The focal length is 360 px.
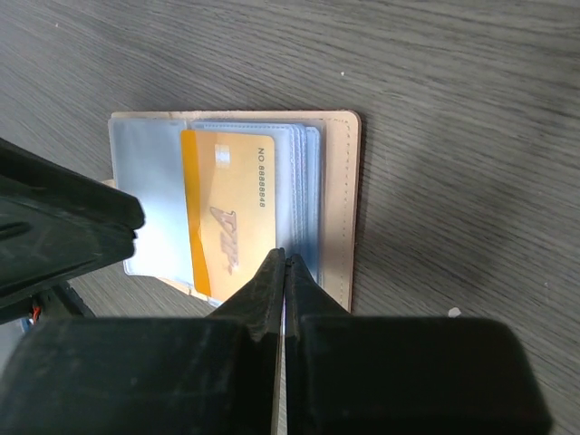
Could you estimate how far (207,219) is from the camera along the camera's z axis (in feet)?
0.559

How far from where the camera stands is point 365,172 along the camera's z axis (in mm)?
134

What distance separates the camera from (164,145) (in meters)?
0.180

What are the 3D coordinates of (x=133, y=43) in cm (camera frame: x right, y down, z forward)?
(-9.2, -10.1, 20.4)

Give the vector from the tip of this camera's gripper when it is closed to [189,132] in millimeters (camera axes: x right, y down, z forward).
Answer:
(-44, -57, 14)

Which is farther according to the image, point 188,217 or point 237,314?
point 188,217

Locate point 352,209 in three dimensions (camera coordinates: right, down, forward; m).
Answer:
(0.023, -0.003, 0.136)

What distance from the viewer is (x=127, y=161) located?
0.652ft

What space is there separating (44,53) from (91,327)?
1.073 feet

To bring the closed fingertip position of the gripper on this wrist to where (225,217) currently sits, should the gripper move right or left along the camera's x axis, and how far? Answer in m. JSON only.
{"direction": "left", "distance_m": 0.028}

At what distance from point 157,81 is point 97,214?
9.9 cm

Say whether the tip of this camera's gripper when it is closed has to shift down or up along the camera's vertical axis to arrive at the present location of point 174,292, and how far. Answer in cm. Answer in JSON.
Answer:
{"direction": "down", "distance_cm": 3.0}

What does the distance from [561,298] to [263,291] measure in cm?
8.9

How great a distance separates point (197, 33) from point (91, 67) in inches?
4.27

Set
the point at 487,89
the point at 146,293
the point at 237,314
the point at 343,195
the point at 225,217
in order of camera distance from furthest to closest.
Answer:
the point at 146,293, the point at 225,217, the point at 343,195, the point at 487,89, the point at 237,314

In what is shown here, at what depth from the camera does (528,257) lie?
108 millimetres

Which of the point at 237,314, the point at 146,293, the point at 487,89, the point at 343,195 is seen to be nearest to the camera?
the point at 237,314

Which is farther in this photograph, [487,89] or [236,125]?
[236,125]

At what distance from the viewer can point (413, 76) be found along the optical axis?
11.8 centimetres

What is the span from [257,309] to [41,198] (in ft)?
0.299

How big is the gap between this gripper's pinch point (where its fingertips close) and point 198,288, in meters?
0.063

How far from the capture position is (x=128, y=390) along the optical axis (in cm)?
3.0

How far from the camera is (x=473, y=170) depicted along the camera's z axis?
0.369 ft

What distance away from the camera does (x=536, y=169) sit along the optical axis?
0.102 metres

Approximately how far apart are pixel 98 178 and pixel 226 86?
0.147 m

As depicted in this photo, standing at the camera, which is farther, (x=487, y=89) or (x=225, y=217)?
(x=225, y=217)

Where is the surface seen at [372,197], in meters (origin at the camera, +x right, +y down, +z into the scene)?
(0.031, -0.008, 0.134)
